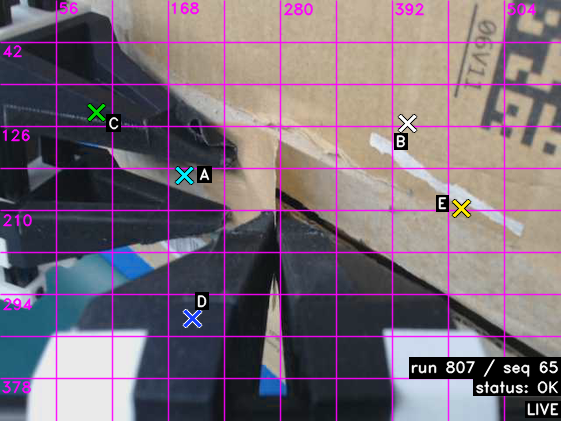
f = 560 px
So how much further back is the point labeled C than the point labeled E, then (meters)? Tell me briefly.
Looks like 0.038 m.
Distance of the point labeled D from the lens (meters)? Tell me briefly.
It's roughly 0.060 m from the lens.
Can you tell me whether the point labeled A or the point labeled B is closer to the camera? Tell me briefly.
the point labeled B
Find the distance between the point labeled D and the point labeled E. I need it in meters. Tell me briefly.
Best guess: 0.077 m.
